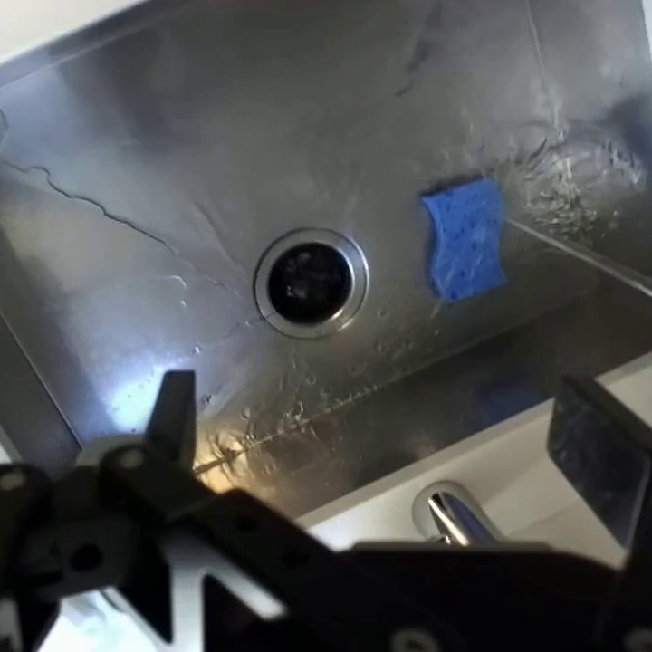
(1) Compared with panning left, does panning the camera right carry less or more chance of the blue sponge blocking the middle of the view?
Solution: More
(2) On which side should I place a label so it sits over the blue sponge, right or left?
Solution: Right
